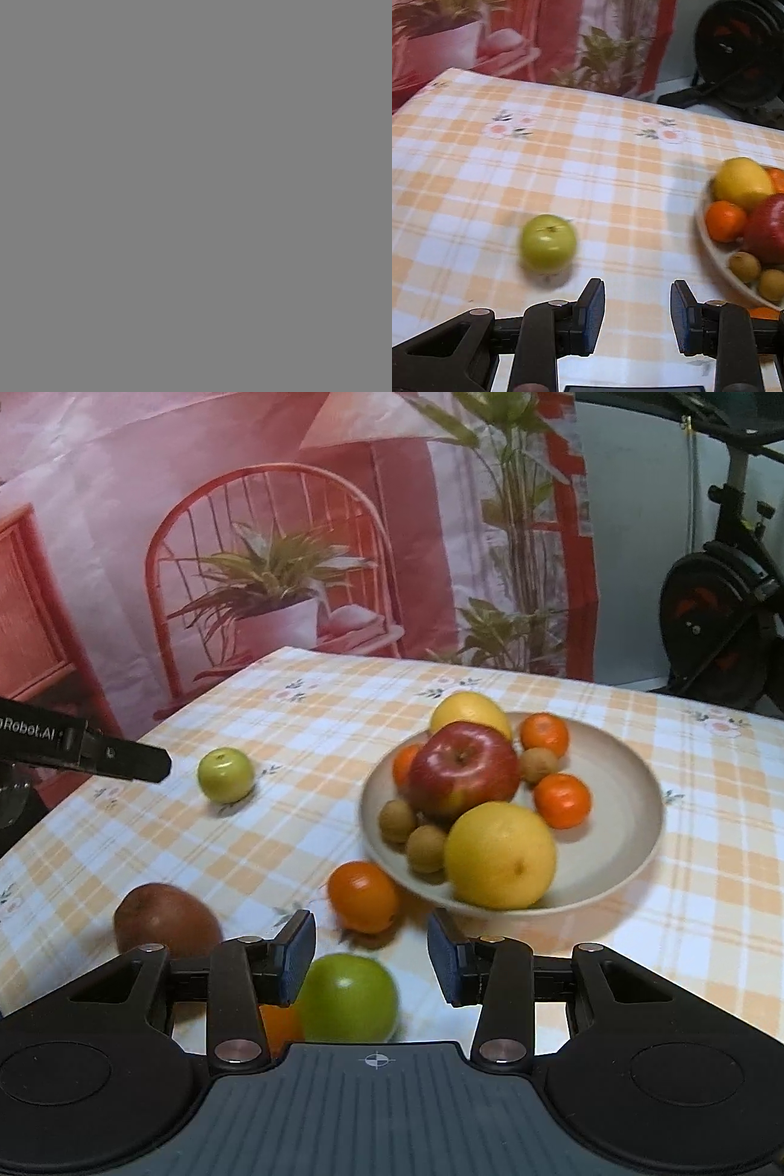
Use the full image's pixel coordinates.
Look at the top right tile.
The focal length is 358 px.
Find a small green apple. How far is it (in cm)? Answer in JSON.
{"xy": [548, 242], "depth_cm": 25.5}
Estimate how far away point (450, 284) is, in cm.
25.2
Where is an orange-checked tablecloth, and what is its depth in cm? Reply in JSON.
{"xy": [596, 166], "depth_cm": 38.1}
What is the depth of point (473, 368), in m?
0.068
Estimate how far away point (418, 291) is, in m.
0.239
